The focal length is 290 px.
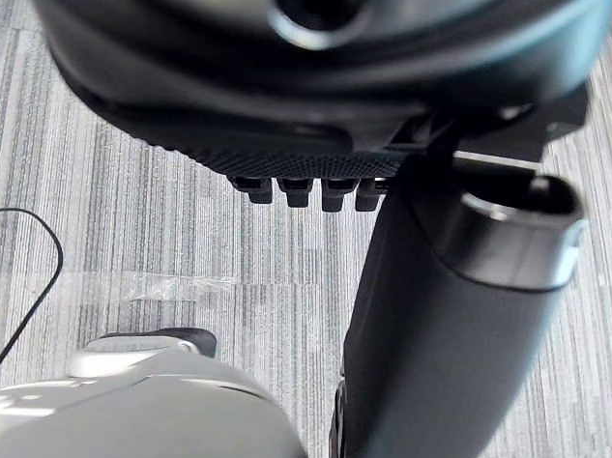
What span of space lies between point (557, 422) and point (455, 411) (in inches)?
45.33

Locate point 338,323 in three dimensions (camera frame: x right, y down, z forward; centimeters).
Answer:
(7.4, 21.6, 64.7)

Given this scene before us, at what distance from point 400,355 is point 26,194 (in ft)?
2.32

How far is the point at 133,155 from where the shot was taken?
1.946 ft

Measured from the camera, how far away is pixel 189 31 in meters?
0.04

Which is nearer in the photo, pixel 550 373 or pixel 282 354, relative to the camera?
pixel 282 354

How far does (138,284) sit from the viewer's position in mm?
555

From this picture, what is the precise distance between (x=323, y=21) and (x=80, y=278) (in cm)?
65.0

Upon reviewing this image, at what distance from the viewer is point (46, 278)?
51.6 centimetres

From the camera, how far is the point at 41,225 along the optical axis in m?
0.53

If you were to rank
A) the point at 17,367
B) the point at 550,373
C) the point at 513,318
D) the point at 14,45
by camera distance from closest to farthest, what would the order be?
the point at 513,318, the point at 17,367, the point at 14,45, the point at 550,373

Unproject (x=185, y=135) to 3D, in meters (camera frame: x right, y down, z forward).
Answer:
(-0.020, -0.016, 0.050)

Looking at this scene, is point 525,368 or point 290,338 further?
point 290,338

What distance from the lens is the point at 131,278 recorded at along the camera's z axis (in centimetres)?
55.3

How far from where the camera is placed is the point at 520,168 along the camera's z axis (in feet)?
0.13

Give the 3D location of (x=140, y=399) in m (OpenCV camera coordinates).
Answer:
(-0.111, 0.115, 0.193)

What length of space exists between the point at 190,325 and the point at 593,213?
1308 mm

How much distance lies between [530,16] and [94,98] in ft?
0.21

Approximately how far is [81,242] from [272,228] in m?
0.35

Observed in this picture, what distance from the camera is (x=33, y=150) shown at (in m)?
0.55

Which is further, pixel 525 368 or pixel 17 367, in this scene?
pixel 17 367

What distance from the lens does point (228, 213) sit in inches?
24.53

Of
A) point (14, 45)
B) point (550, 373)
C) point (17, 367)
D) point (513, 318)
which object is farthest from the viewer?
point (550, 373)
